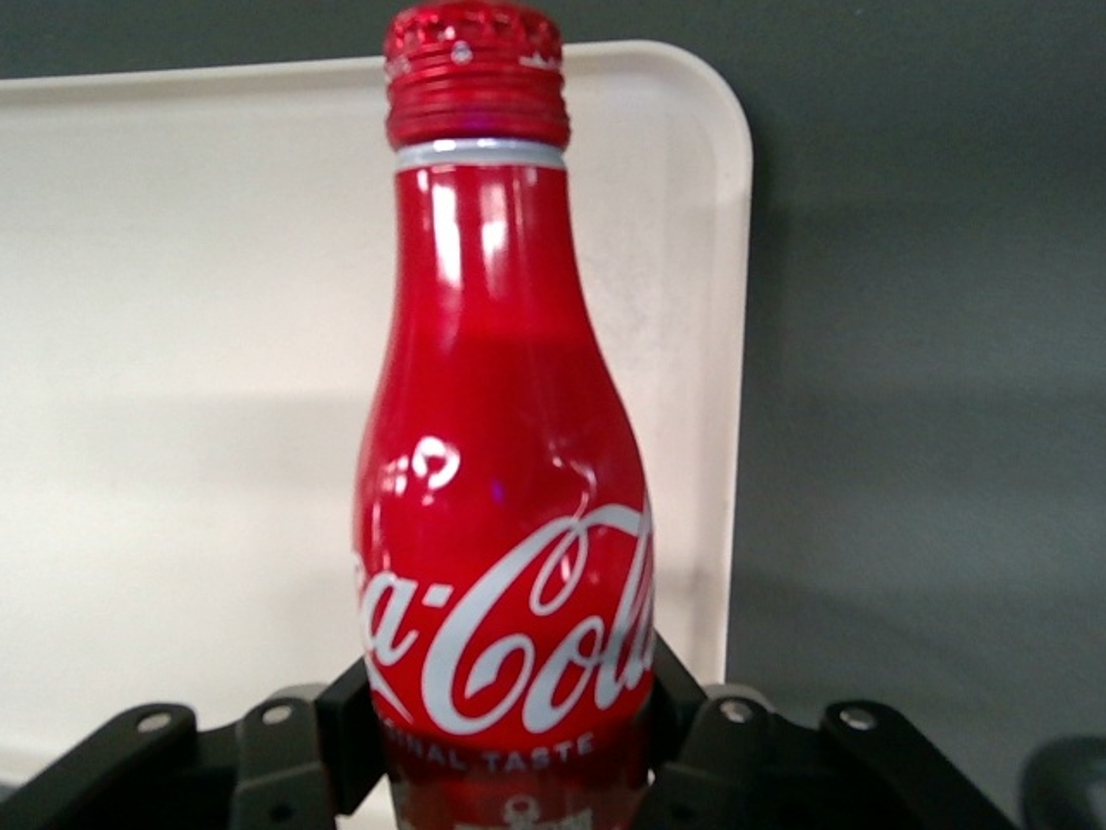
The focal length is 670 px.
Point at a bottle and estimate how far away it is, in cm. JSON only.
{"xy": [505, 519], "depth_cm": 9.5}
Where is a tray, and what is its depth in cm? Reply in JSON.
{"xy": [197, 215], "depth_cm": 23.0}
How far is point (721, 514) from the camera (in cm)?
20.8
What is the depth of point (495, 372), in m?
0.095
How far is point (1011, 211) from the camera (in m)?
0.184
